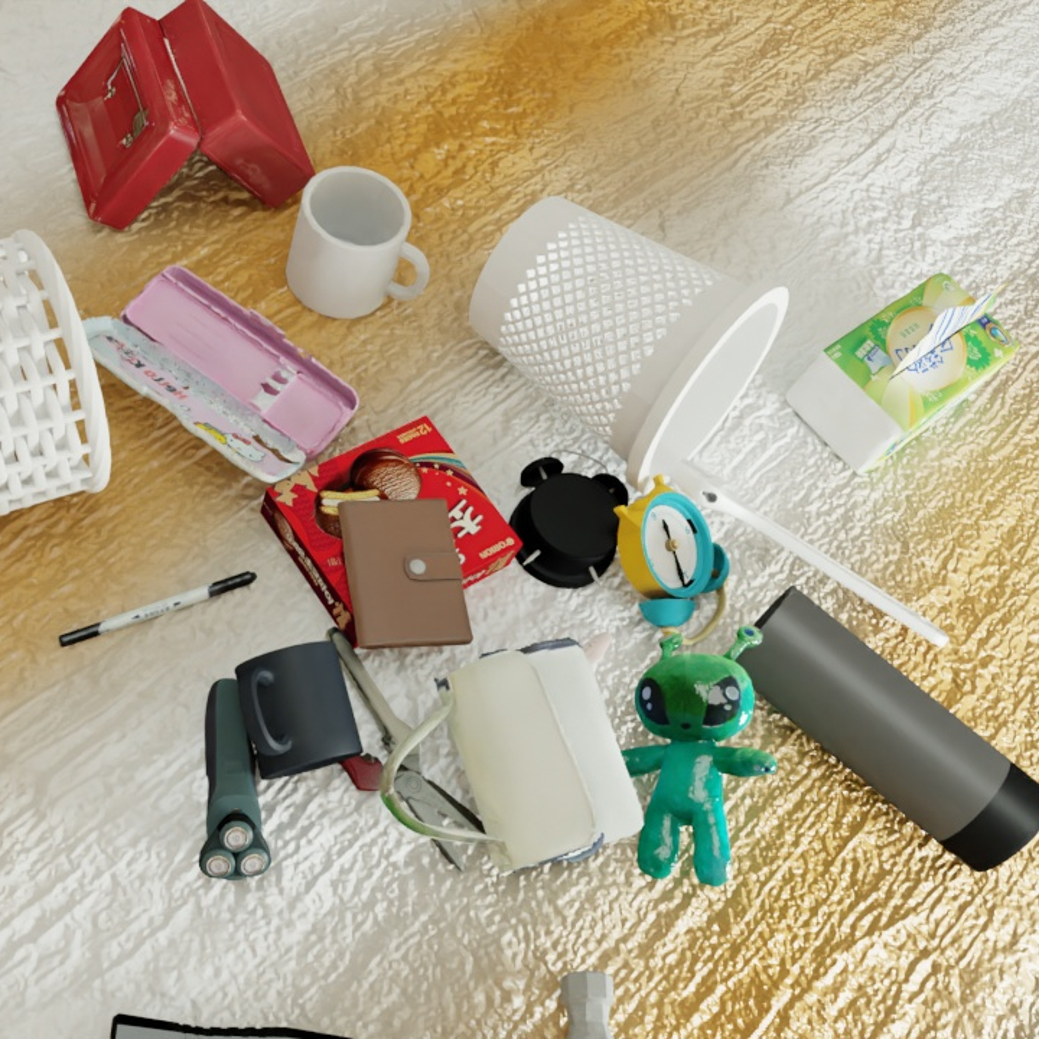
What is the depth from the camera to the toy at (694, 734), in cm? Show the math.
Opposite edges: (679, 635), (709, 885)
True size across the line of sight ≈ 18.3 cm
Size in pixels = √((709 − 679)² + (885 − 635)²) = 252 px
Focal length ≈ 1320 px
Depth = focal length × true size / size in pixels = 1320 × 18.3 / 252 = 95.9 cm
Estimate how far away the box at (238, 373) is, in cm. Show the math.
Opposite edges: (130, 302), (324, 446)
True size across the line of sight ≈ 19.0 cm
Size in pixels = √((324 − 130)² + (446 − 302)²) = 242 px
Depth = focal length × true size / size in pixels = 1320 × 19.0 / 242 = 103.6 cm
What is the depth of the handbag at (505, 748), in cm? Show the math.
Opposite edges: (384, 793), (638, 793)
True size across the line of sight ≈ 17.3 cm
Size in pixels = 638 − 384 = 254 px
Depth = focal length × true size / size in pixels = 1320 × 17.3 / 254 = 89.9 cm
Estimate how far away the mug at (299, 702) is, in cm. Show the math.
Opposite edges: (279, 649), (312, 770)
True size across the line of sight ≈ 8.4 cm
Size in pixels = √((312 − 279)² + (770 − 649)²) = 125 px
Depth = focal length × true size / size in pixels = 1320 × 8.4 / 125 = 88.7 cm
